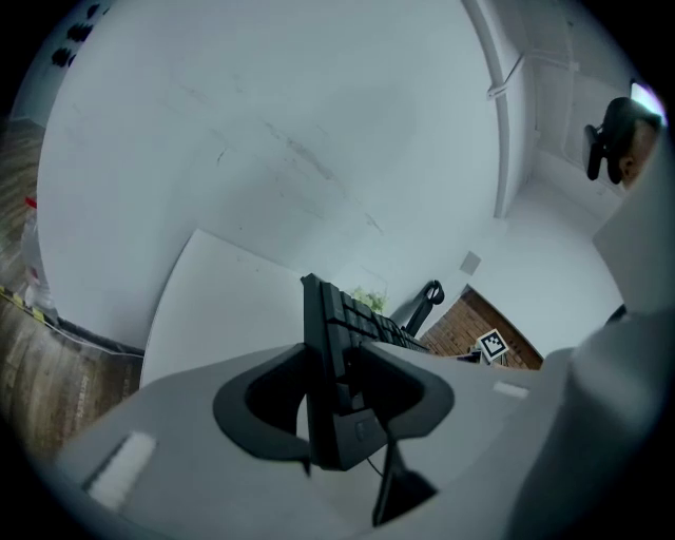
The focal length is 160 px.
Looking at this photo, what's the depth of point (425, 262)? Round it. approx. 92 centimetres
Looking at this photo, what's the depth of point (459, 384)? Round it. approx. 5 centimetres
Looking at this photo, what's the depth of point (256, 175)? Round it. approx. 31 centimetres
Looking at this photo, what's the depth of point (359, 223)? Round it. approx. 51 centimetres
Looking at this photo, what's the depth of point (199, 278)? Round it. approx. 23 centimetres
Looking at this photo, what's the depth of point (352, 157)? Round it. approx. 37 centimetres
